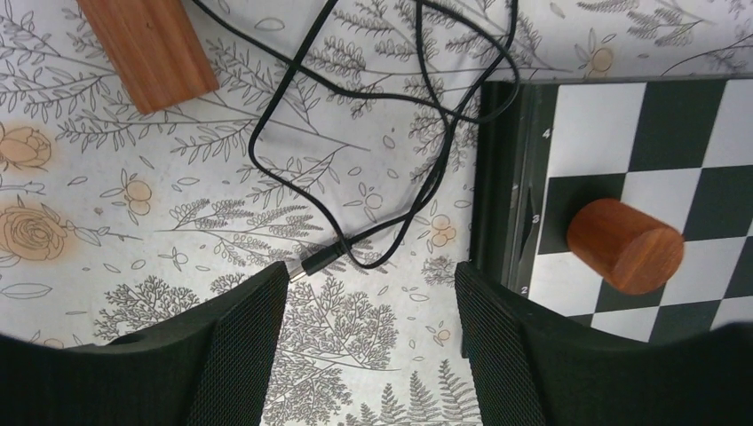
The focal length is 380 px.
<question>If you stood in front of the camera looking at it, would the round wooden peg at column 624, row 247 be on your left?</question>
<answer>yes</answer>
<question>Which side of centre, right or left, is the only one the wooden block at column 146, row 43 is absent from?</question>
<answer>right</answer>
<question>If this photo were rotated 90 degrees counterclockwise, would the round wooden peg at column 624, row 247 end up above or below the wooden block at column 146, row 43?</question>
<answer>above</answer>
